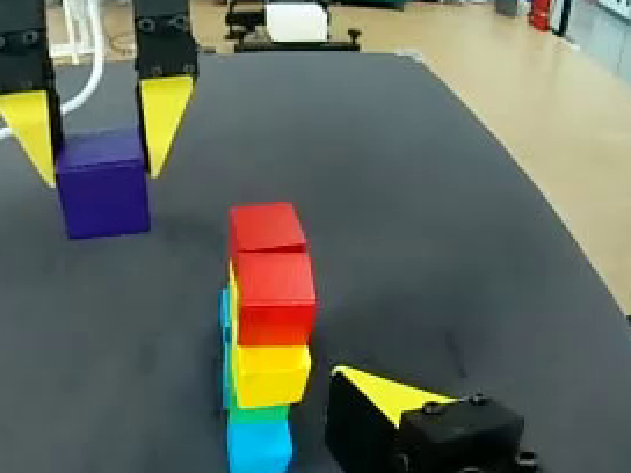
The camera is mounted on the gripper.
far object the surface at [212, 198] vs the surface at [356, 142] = the surface at [356, 142]
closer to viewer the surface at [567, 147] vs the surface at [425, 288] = the surface at [425, 288]
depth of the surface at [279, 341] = 21 cm
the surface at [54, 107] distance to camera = 15 cm
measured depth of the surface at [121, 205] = 16 cm
